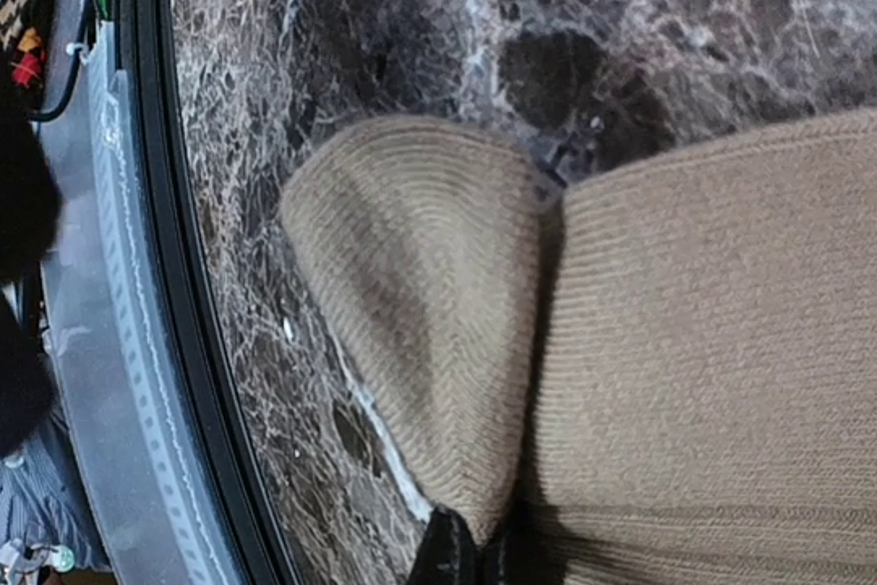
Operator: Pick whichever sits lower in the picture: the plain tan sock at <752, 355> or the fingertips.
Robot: The fingertips
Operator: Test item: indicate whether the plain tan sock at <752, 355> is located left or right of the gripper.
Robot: Right
